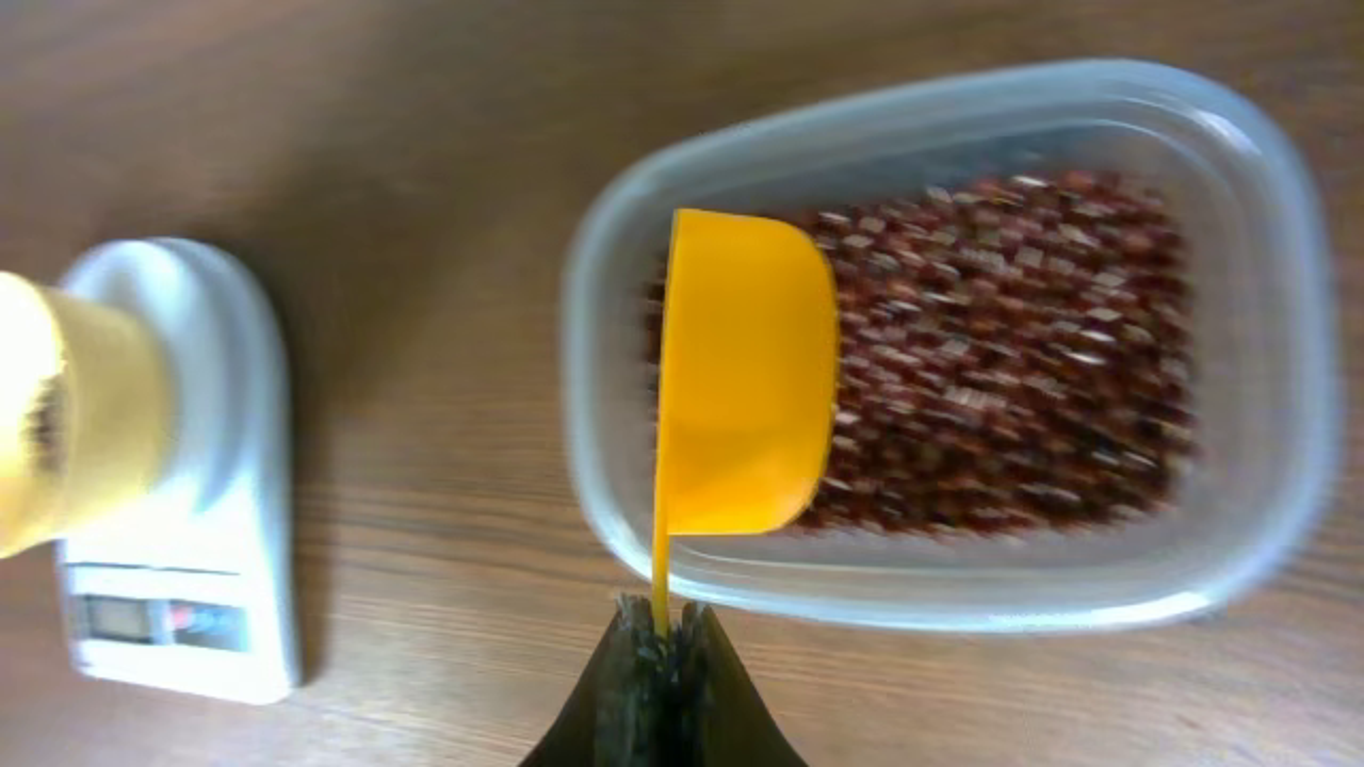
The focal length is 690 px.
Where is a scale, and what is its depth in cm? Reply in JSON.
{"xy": [177, 589], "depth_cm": 33.1}
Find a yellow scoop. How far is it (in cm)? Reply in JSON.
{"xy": [751, 312], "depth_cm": 11.6}
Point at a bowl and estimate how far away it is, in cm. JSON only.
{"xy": [1134, 118], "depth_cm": 13.9}
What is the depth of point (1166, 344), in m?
0.163
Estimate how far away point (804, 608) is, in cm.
15.9
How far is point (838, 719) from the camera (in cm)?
22.7
